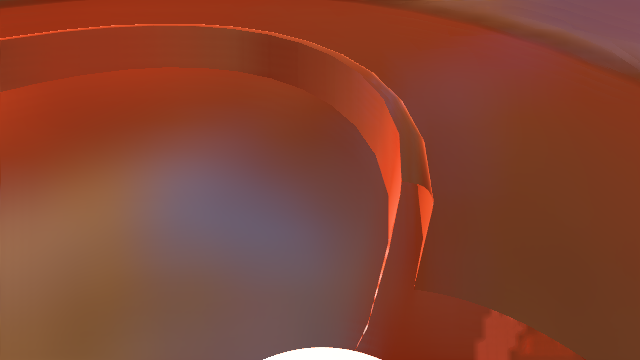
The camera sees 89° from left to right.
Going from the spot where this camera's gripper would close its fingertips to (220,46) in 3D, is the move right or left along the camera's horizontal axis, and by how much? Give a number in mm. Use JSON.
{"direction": "left", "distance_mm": 23}

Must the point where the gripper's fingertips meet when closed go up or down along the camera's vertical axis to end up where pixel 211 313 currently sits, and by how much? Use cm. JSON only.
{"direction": "down", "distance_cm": 4.0}

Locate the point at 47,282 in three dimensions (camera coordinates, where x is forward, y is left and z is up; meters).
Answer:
(0.021, 0.018, -0.007)

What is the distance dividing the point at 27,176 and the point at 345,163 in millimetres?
29

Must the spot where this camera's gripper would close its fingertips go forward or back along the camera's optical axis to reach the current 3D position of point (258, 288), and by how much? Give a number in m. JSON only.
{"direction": "back", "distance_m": 0.128}

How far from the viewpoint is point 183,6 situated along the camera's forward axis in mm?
62

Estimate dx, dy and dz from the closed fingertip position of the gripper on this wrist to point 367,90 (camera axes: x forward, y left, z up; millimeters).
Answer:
(-118, 4, -24)

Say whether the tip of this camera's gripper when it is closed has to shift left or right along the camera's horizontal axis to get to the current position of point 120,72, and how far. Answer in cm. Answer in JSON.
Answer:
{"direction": "left", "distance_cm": 3.9}

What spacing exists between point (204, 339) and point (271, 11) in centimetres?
5.7

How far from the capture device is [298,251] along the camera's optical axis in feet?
0.075

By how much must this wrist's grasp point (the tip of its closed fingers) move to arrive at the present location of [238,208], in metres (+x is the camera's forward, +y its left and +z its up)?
(-0.123, 0.015, -0.035)

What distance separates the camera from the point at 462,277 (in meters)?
0.018

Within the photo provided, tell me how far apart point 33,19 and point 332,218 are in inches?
2.55

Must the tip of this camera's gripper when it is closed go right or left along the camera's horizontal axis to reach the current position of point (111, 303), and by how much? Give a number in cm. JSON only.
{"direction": "left", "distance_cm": 2.2}

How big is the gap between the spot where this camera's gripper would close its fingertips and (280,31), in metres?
0.097

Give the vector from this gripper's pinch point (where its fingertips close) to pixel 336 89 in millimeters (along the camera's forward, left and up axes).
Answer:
(-111, 7, -22)

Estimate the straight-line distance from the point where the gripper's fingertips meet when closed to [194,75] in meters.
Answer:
0.106

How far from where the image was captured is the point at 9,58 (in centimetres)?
4.3
